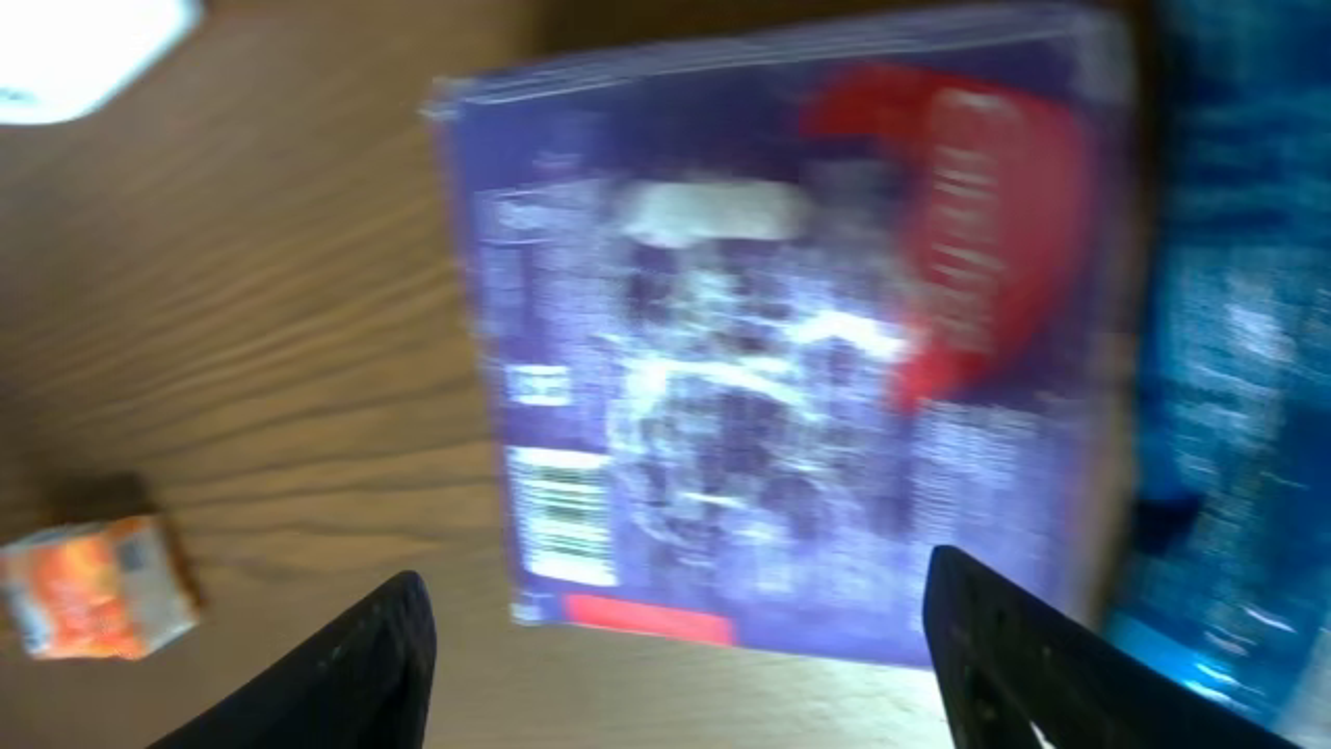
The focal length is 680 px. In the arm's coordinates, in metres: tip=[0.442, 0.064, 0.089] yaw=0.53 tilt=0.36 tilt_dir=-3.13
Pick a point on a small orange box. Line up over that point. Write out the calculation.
Small orange box: pixel (94, 585)
Going straight down, the gripper lands at: (727, 496)
Gap right in the picture: about -0.258 m
Gap up in the picture: about -0.090 m
Picture right, in the arm's axes = (cos(yaw), sin(yaw)) = (cos(0.53), sin(0.53)) = (0.863, 0.506)
Picture up, in the arm's axes = (-sin(yaw), cos(yaw)) = (-0.506, 0.863)
Move = gap right * picture right + gap up * picture up = -0.258 * (0.863, 0.506) + (-0.090) * (-0.506, 0.863) = (-0.177, -0.208) m
New position = tip + move = (0.442, 0.064) + (-0.177, -0.208) = (0.265, -0.144) m
Length of the move = sqrt((-0.177)^2 + (-0.208)^2) = 0.273 m
Lined up before moving (within 0.02 m)? 0.273 >= 0.02, so no
